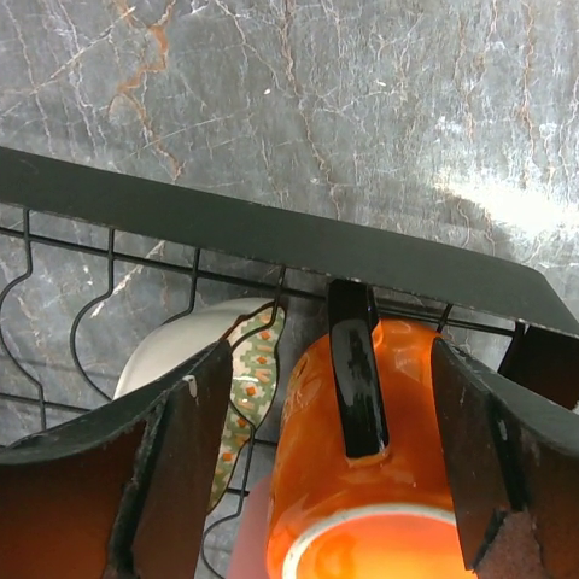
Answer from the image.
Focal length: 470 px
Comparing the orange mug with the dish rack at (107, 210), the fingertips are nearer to the orange mug.
